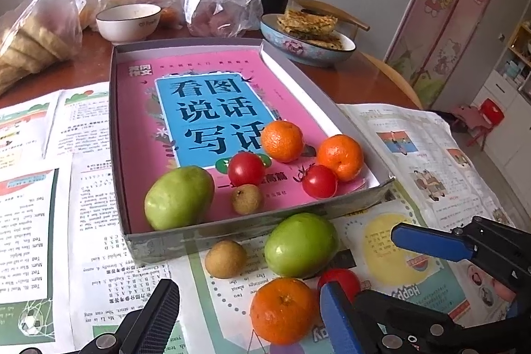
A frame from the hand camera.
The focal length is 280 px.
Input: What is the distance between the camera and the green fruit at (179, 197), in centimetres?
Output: ~16.6 cm
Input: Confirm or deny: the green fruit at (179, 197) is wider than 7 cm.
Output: no
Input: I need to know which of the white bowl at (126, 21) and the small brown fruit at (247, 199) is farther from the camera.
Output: the white bowl
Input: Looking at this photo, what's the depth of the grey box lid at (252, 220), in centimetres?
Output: ~18.1 cm
